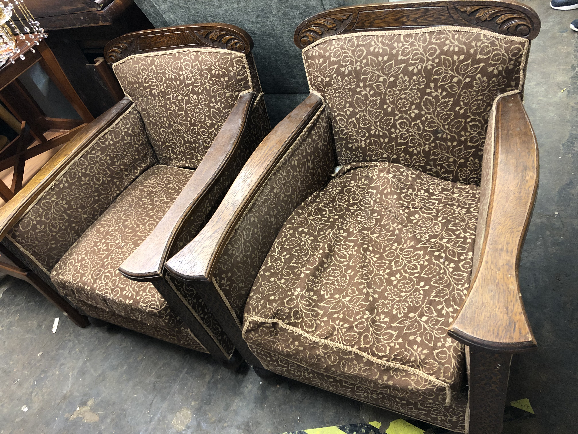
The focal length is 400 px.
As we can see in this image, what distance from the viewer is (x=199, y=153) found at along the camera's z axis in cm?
152

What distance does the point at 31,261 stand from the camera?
1353mm

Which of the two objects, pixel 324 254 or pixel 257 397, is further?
pixel 257 397

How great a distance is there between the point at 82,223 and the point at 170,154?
42 cm

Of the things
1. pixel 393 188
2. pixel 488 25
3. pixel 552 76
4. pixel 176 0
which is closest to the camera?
pixel 488 25

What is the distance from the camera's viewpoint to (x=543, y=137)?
1.77 meters

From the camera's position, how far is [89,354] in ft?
5.18

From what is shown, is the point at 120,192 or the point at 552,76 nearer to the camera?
the point at 120,192

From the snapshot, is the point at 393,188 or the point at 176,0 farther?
the point at 176,0

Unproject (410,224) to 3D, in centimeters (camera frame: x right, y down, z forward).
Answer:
(34, 2, 110)

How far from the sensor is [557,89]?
1985mm

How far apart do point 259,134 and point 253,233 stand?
49 cm

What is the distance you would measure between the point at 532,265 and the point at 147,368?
145 centimetres

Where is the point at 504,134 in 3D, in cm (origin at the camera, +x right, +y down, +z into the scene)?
(51, -19, 93)

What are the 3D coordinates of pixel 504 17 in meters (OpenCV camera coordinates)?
(0.51, -0.47, 0.93)

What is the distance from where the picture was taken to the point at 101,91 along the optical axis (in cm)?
183

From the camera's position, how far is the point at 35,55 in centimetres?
144

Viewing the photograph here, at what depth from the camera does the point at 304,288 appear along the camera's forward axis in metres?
1.02

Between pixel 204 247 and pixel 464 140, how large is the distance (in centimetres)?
76

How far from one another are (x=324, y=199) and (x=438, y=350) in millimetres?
569

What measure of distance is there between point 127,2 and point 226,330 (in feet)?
4.23

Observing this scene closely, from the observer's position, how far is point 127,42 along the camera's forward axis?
1438mm

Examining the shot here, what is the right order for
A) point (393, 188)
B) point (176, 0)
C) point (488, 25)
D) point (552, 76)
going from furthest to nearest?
point (552, 76) → point (176, 0) → point (393, 188) → point (488, 25)
